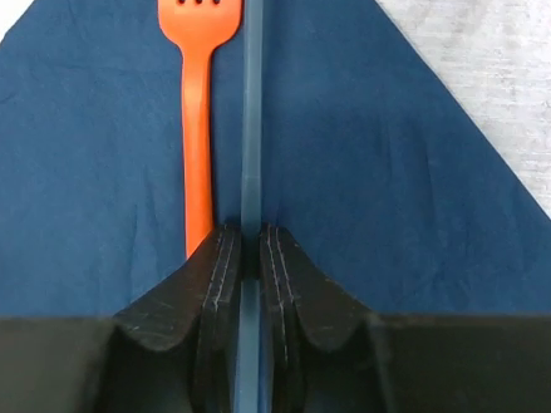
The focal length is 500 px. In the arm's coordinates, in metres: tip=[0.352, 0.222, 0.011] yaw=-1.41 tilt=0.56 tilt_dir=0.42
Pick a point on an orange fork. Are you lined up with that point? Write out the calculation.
Orange fork: pixel (195, 24)
Spot straight below the gripper: (242, 229)
Gap right in the picture: about -0.013 m
Gap up in the picture: about 0.060 m
Picture right, in the arm's axes = (cos(yaw), sin(yaw)) = (cos(-1.41), sin(-1.41)) = (0.160, -0.987)
Picture up, in the arm's axes = (-sin(yaw), cos(yaw)) = (0.987, 0.160)
Move = gap right * picture right + gap up * picture up = -0.013 * (0.160, -0.987) + 0.060 * (0.987, 0.160) = (0.057, 0.022) m
Target = tip + move = (0.352, 0.222) + (0.057, 0.022) = (0.409, 0.244) m
Length of the move = sqrt(0.057^2 + 0.022^2) = 0.061 m
Lined up (within 0.02 m)? 0.061 >= 0.02, so no
